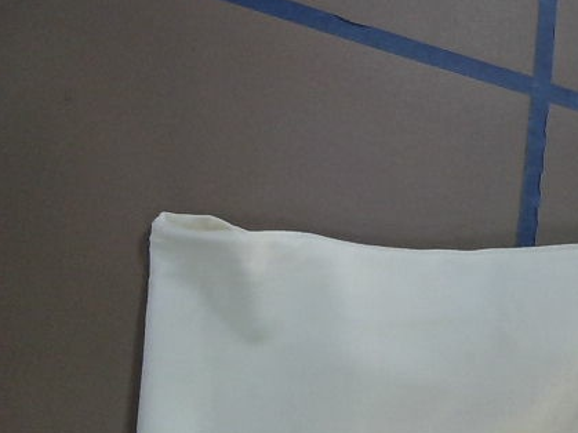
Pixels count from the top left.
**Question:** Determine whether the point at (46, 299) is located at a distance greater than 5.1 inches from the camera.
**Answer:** yes

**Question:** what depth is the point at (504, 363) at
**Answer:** I'd say 10.2 inches.

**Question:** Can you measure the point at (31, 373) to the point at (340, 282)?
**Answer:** Approximately 4.5 inches.

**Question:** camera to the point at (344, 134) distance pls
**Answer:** Approximately 10.6 inches.

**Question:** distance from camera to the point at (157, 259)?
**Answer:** Looks like 9.5 inches.

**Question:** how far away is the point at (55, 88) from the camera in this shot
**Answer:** Roughly 9.9 inches from the viewpoint.

